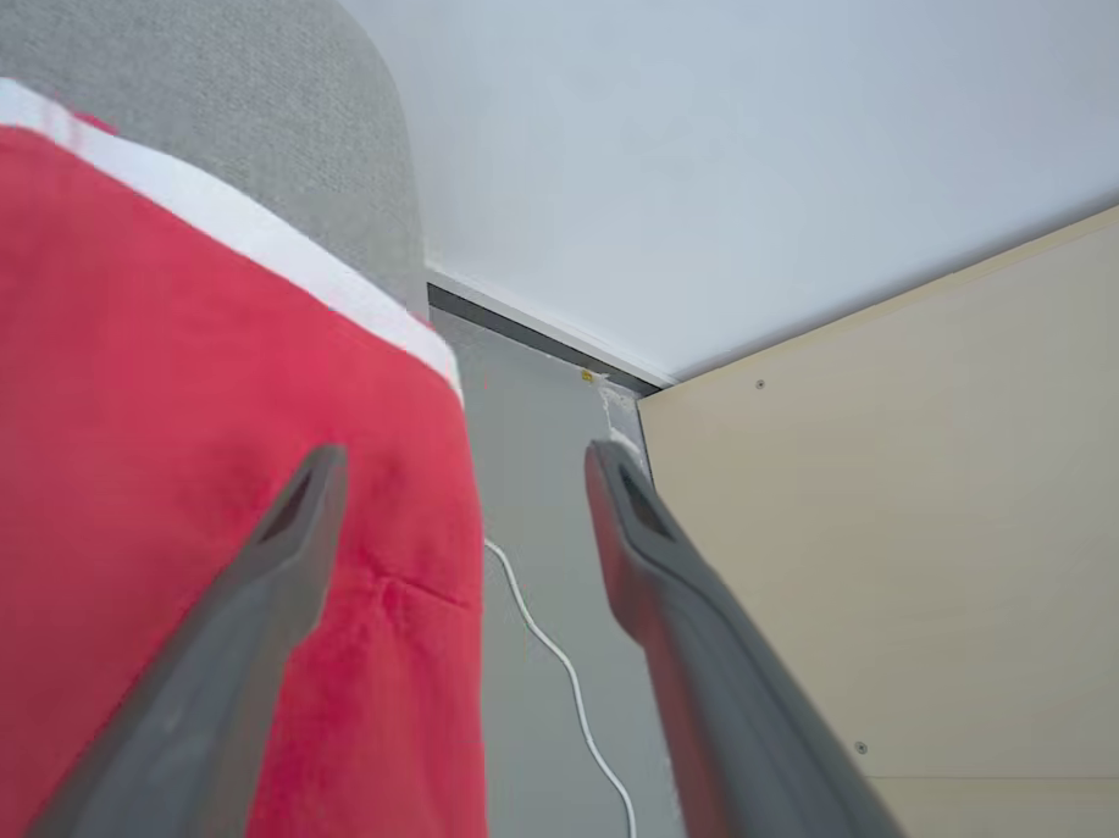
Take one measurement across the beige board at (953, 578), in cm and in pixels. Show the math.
Actual size ≈ 59.9 cm
Edge pixels: (953, 275), (953, 777)
Size in the image = 777 − 275 = 502 px
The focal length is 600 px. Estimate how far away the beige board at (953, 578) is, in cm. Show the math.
Depth = focal length × actual size / size in the image = 600 × 59.9 / 502 = 71.6 cm
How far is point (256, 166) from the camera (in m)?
0.20
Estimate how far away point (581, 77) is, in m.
0.48
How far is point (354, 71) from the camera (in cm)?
27.4
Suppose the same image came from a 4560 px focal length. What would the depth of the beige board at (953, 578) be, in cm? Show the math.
Depth = focal length × actual size / size in the image = 4560 × 59.9 / 502 = 544.1 cm
